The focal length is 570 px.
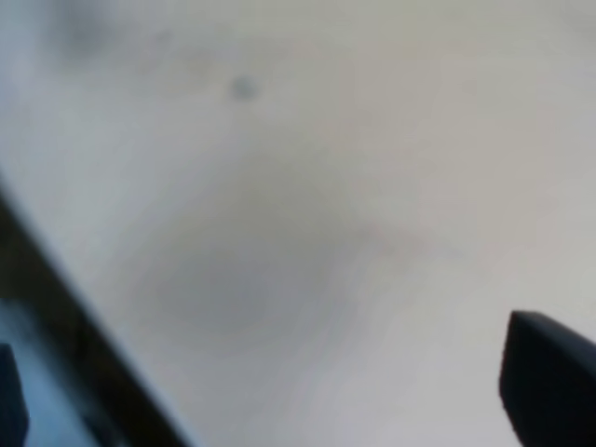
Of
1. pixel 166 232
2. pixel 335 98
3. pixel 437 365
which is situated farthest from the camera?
pixel 335 98

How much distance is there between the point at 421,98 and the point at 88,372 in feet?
1.058

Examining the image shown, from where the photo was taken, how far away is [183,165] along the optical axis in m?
0.439

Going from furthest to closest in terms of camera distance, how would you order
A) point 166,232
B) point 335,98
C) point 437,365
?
point 335,98
point 166,232
point 437,365

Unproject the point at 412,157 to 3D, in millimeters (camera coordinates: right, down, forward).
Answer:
(84, -60, 443)

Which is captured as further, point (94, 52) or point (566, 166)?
point (94, 52)

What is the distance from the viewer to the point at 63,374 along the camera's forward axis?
0.371 m

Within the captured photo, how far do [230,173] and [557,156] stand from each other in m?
0.251

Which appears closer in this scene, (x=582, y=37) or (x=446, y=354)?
(x=446, y=354)

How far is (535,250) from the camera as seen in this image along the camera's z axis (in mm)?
411

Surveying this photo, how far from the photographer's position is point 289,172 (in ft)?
1.434

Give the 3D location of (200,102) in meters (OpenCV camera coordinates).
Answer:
(-0.083, -0.107, 0.464)

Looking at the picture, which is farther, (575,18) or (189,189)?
(575,18)

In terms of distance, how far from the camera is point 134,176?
43.5 cm

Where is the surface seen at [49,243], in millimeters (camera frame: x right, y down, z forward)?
(-181, 6, 411)

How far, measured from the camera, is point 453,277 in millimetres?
402

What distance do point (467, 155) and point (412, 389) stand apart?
187mm

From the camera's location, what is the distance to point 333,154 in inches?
17.50

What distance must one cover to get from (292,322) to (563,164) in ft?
0.792

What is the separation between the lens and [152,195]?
1.405 ft

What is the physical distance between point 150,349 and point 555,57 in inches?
15.71

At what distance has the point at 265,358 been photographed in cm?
37.6

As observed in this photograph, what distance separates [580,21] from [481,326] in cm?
29.7
